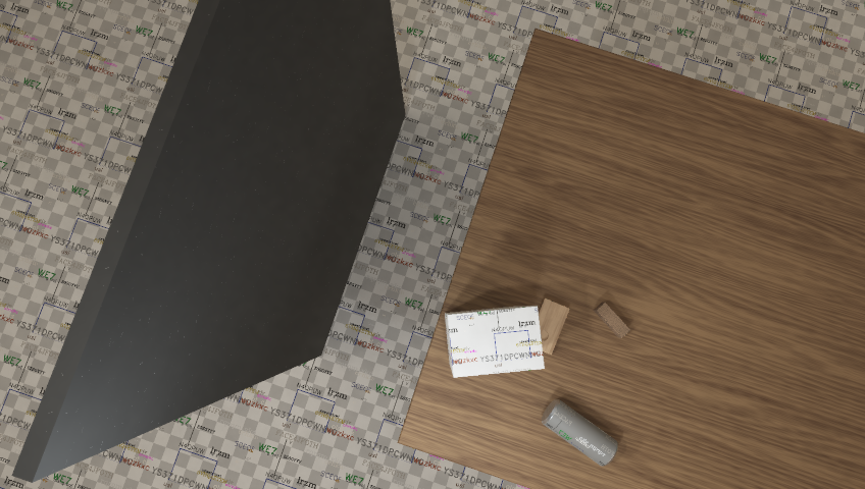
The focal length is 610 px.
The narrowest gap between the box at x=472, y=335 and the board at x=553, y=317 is 0.006 m.
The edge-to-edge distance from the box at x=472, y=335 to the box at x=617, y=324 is 0.140 m.
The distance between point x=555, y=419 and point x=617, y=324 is 0.208 m.
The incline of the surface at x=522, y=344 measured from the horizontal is 0 degrees.
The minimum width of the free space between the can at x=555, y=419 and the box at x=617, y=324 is 0.158 m.
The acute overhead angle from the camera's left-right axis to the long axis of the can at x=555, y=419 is 36 degrees.
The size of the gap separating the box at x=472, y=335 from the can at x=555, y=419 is 0.092 m.
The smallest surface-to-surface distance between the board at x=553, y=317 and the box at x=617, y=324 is 0.046 m.
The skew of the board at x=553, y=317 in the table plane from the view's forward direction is 22 degrees.
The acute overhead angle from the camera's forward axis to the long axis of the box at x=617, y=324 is 43 degrees.
